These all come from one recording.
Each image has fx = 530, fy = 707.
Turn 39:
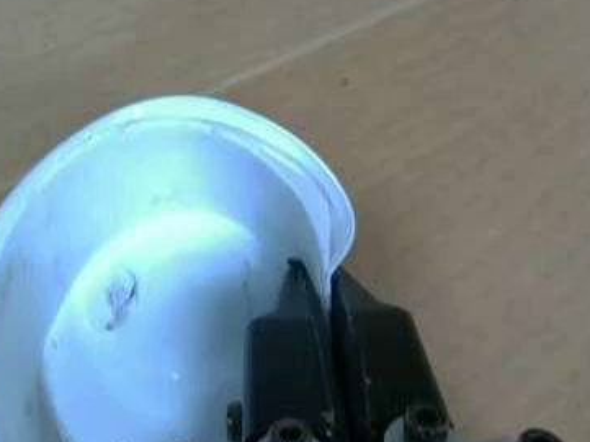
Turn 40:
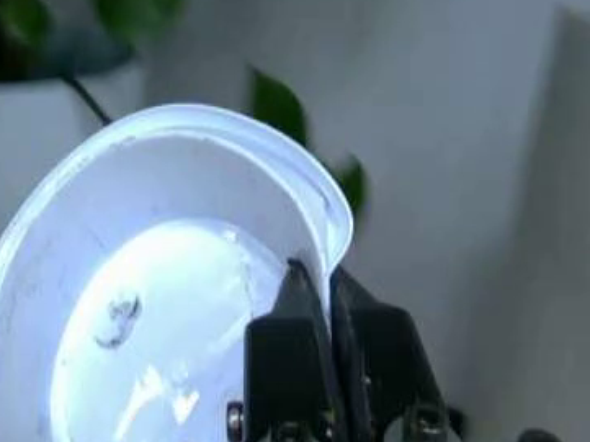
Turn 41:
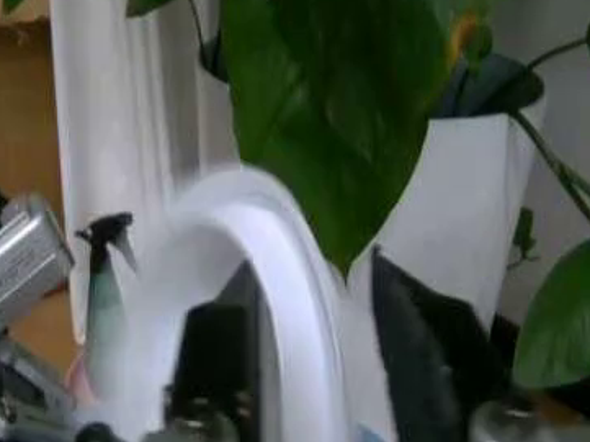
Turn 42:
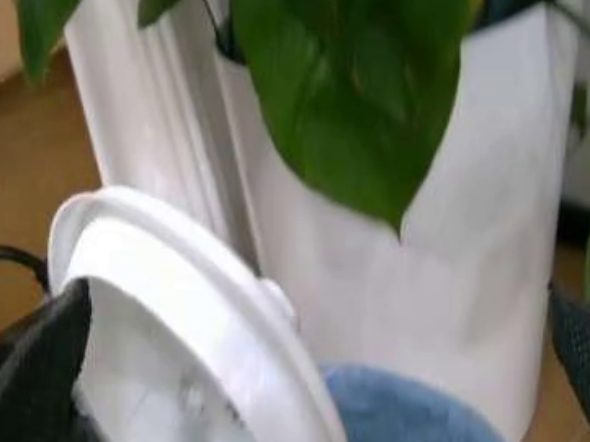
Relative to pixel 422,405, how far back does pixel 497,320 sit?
around 301 mm
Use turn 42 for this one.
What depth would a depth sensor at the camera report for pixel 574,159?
around 899 mm
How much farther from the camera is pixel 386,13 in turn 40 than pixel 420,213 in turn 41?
274 mm
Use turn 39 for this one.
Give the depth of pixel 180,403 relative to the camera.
around 131 mm
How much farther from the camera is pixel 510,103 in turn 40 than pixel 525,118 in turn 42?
225 mm
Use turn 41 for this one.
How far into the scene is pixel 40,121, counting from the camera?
around 940 mm
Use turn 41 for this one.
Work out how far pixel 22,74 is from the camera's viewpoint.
around 904 mm
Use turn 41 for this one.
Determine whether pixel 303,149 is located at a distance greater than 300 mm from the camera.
yes
